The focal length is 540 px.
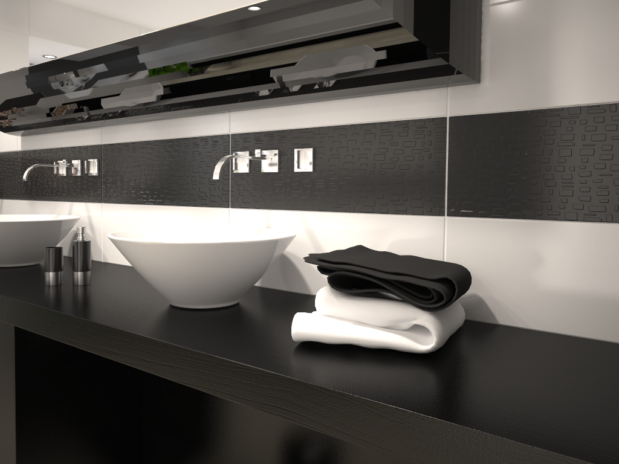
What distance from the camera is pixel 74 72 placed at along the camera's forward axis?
2185 mm

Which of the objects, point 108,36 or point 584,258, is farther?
point 108,36

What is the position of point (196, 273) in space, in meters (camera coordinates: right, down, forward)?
(-0.30, 0.16, 1.44)

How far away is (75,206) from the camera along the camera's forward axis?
8.79ft

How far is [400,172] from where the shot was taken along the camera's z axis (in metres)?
1.58

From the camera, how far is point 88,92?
2.18 metres

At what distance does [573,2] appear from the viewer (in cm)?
129

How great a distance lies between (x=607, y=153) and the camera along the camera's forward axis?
49.2 inches

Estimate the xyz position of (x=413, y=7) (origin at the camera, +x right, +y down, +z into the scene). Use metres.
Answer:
(0.25, -0.50, 1.31)

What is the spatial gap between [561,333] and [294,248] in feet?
2.84

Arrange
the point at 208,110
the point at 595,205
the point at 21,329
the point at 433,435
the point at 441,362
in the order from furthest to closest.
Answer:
1. the point at 208,110
2. the point at 21,329
3. the point at 595,205
4. the point at 441,362
5. the point at 433,435

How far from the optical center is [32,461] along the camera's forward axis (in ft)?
5.73

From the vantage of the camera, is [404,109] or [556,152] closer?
[556,152]

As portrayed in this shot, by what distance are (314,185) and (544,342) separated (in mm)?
844

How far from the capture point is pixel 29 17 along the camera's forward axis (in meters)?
2.38

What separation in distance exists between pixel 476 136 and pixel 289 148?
0.65 meters

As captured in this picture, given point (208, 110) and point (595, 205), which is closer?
point (595, 205)

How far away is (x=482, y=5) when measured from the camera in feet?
4.66

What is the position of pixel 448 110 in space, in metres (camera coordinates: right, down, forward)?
(0.39, -0.29, 1.49)

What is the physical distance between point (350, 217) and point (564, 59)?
0.74 metres

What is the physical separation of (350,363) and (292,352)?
0.14 meters

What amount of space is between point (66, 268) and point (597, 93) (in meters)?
2.10

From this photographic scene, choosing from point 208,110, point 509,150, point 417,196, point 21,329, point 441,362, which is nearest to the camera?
point 441,362
